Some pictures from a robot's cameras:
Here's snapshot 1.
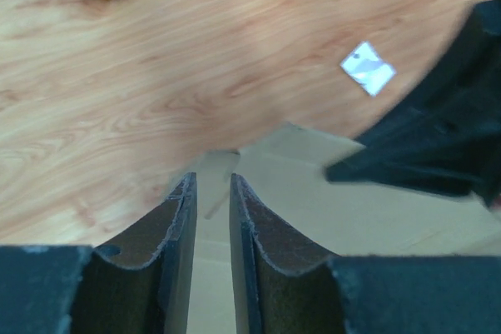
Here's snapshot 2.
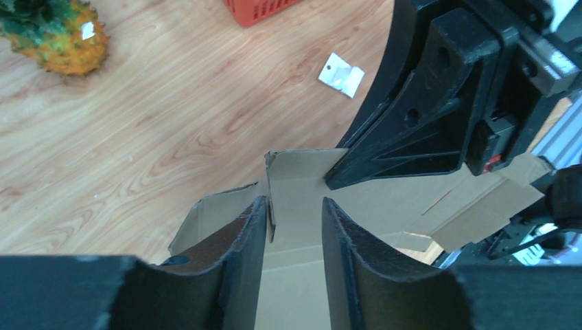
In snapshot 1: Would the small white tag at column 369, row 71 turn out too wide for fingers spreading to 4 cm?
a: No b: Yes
b
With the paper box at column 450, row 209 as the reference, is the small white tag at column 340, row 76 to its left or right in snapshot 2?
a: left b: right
a
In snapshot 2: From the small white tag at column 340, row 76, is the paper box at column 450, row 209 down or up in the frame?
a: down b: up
a
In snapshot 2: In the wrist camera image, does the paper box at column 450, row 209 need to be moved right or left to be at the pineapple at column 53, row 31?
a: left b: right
a
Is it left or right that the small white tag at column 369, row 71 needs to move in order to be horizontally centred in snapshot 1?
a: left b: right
a
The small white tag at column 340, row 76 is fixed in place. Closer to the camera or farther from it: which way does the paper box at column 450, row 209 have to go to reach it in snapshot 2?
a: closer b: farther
b
